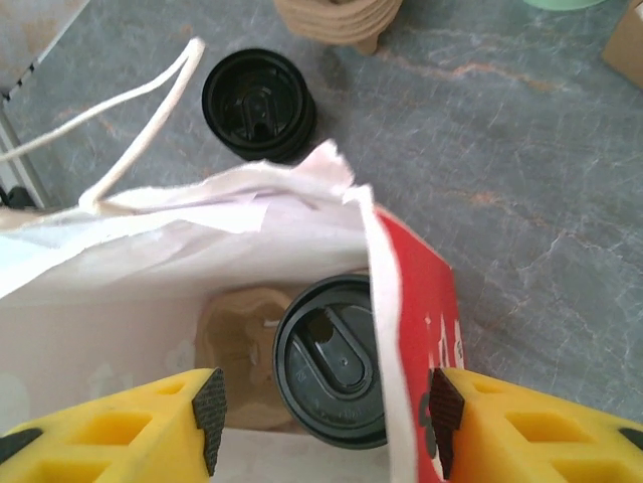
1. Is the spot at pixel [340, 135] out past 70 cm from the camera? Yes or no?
No
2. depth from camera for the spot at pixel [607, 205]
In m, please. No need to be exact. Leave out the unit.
0.28
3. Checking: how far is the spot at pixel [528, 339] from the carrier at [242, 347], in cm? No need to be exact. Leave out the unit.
24
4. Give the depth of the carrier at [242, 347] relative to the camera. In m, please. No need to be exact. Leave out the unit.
0.35
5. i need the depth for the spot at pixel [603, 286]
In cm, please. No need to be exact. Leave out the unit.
27
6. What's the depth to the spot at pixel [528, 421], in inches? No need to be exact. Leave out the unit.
3
